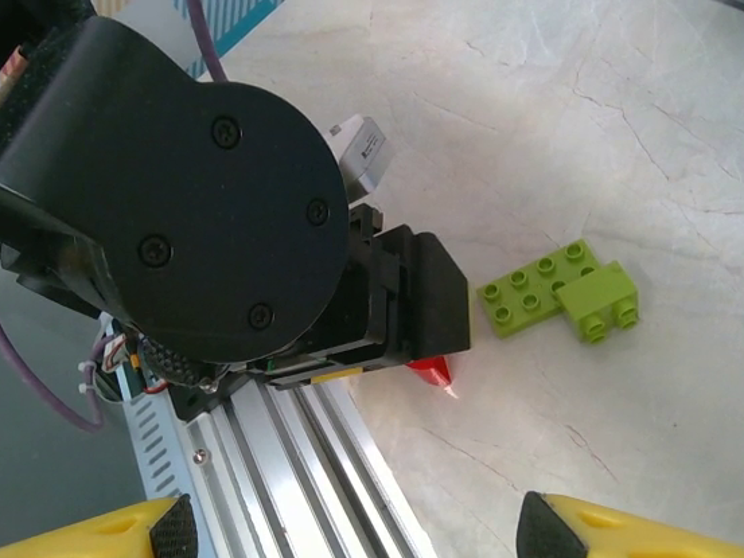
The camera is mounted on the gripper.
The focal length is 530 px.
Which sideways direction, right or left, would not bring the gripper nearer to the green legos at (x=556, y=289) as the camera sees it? Left
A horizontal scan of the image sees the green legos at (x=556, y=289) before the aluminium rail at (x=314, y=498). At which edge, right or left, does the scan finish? Left
